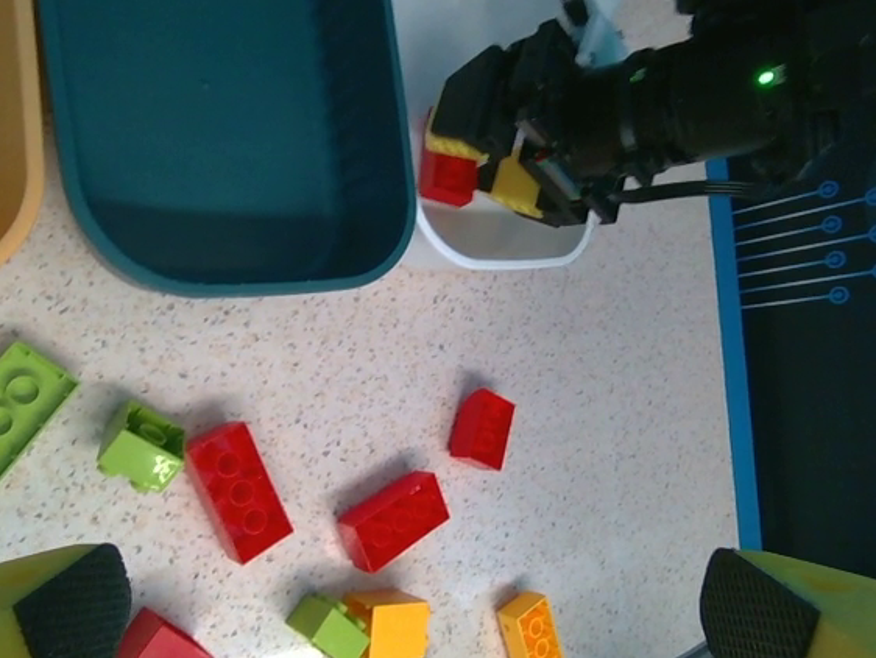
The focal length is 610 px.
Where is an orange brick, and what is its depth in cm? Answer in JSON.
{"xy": [396, 629], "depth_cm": 33.5}
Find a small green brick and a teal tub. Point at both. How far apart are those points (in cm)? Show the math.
Small green brick: at (328, 629), depth ≈ 31.0 cm
Teal tub: at (219, 122), depth ≈ 32.5 cm
Difference across the image ≈ 27.2 cm
Depth difference = 32.5 − 31.0 = 1.5 cm
Distance = √(difference across the image² + depth difference²) = √(27.2² + 1.5²) = 27.2 cm
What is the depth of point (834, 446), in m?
0.63
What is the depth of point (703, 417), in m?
0.61
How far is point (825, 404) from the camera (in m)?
0.63
